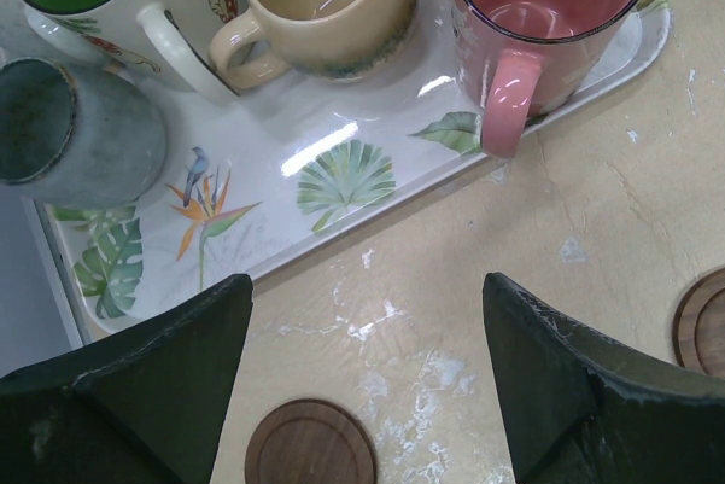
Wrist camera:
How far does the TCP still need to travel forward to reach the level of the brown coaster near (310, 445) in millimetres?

9 mm

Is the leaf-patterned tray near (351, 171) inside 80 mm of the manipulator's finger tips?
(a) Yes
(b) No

b

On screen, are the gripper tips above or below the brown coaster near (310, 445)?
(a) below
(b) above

b

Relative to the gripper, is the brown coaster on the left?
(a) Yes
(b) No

a

